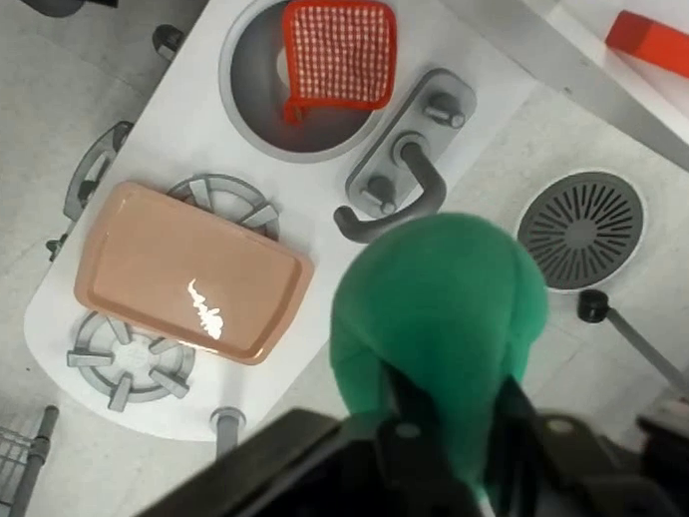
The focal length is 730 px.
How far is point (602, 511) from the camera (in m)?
0.099
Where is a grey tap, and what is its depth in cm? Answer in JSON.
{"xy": [414, 170], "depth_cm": 66.0}
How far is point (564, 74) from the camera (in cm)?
45.7
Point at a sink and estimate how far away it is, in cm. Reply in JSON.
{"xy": [255, 75], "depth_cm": 69.1}
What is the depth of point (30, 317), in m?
0.788
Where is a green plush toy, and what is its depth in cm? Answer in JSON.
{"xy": [441, 291], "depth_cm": 14.9}
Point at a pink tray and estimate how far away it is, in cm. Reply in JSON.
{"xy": [190, 266], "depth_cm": 73.9}
